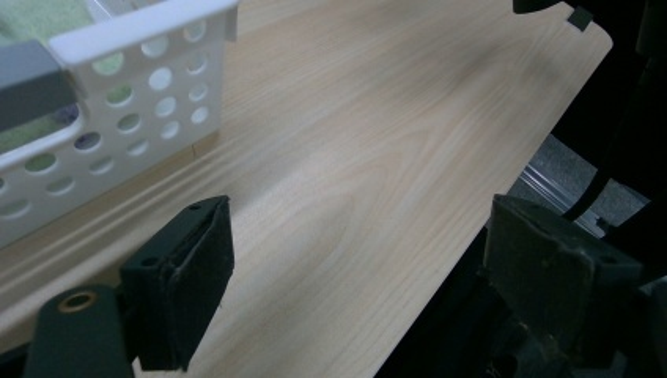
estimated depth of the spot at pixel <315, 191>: 0.177 m
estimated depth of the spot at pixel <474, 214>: 0.196 m
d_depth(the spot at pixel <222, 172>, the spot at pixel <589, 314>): 0.108 m
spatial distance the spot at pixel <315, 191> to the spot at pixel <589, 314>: 0.130 m
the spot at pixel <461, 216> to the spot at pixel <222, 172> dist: 0.132 m
